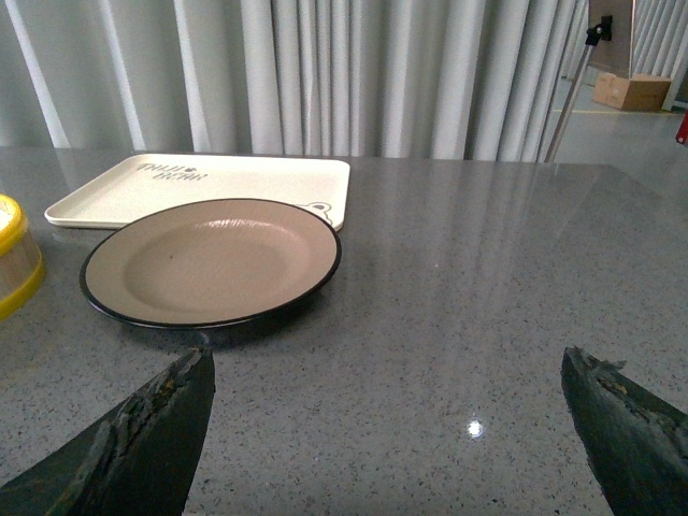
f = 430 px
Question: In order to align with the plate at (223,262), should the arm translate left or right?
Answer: Left.

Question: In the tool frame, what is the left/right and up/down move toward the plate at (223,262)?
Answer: Left: 12.9 cm, down: 14.1 cm.

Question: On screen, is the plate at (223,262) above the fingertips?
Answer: Yes.

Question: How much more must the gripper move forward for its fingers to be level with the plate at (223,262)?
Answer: About 28.9 cm.

